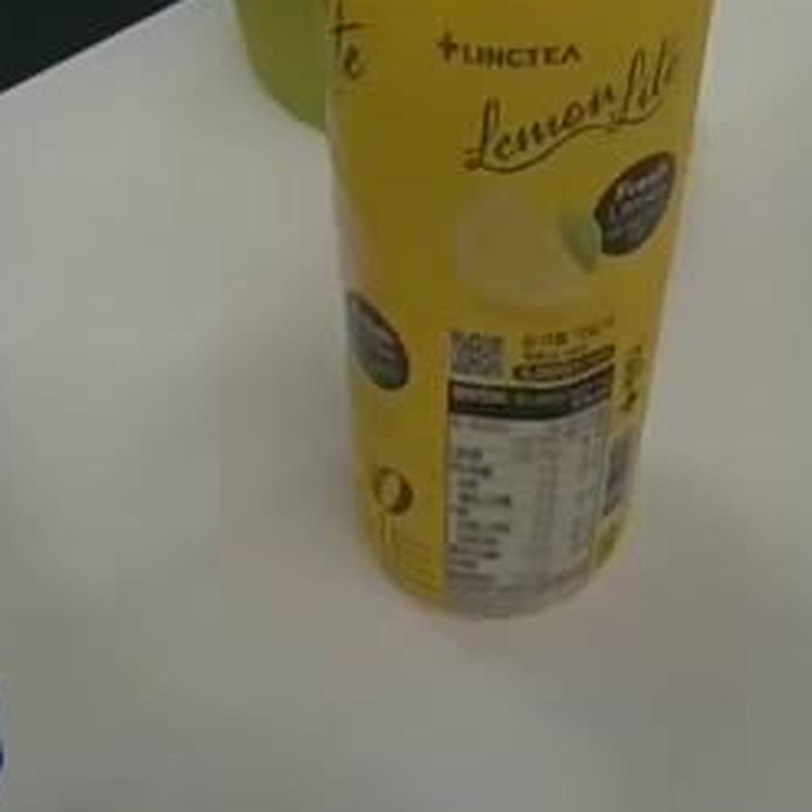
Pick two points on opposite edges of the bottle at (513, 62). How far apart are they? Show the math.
True size: about 5.7 cm
Edges: (331, 50), (698, 76)
Size in the image = sqrt((698 - 331)^2 + (76 - 50)^2) = 368 px
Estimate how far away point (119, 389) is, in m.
0.334
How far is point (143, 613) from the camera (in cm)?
28.7
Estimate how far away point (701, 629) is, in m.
0.287
